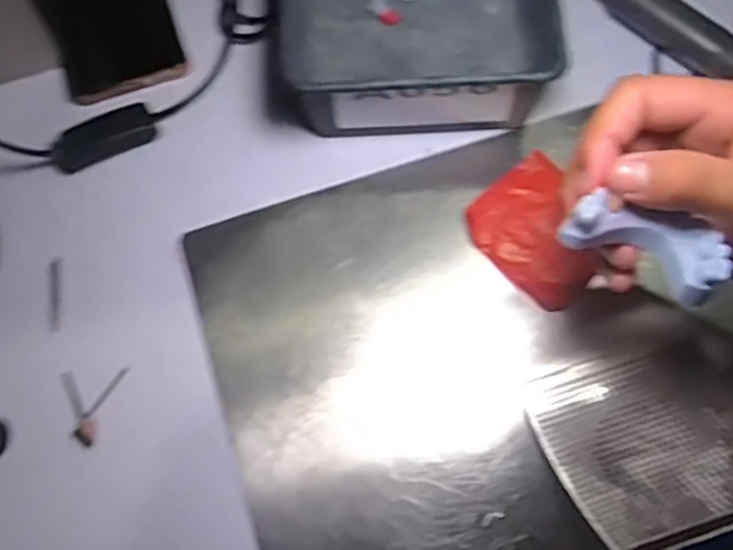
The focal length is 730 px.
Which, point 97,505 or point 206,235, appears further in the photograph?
point 206,235

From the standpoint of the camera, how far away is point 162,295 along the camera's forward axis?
412 mm

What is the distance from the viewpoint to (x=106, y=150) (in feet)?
1.46

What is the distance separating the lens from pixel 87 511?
0.36 meters

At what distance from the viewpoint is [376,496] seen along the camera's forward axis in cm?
36.5

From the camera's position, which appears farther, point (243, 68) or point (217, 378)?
point (243, 68)

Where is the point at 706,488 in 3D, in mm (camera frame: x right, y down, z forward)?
(151, 95, 328)

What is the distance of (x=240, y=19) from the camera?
0.47 metres

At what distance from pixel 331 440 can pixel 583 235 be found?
167 millimetres

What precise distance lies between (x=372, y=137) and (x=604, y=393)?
198 millimetres

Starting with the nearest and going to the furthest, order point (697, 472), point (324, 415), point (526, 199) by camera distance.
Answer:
point (697, 472) → point (324, 415) → point (526, 199)

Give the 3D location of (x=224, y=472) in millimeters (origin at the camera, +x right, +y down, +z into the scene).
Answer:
(-74, 102, 373)

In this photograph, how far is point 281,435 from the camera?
0.38m

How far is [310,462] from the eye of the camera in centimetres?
37.2

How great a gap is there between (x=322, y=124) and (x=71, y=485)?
24.3cm

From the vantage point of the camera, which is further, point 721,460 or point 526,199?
point 526,199

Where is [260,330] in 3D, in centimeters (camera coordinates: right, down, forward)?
(-5.9, 3.1, 40.3)

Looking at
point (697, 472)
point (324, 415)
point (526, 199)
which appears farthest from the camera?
point (526, 199)

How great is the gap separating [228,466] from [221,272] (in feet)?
0.36

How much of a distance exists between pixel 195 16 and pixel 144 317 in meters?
0.21

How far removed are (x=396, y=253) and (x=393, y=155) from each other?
64 mm

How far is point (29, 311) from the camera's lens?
408 millimetres

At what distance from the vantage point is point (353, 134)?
1.461 feet
